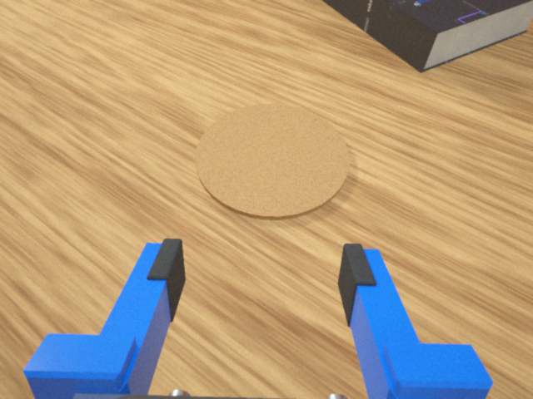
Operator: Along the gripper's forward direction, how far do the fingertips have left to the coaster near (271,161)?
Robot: 108 mm.
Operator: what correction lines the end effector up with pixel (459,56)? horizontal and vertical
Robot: 167 mm to the right, then 50 mm up.
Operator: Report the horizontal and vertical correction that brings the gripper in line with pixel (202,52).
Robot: 56 mm to the left, then 52 mm up.
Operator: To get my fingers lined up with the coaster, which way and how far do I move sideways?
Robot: 4 mm to the right.
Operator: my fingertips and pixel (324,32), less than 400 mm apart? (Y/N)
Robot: Y.
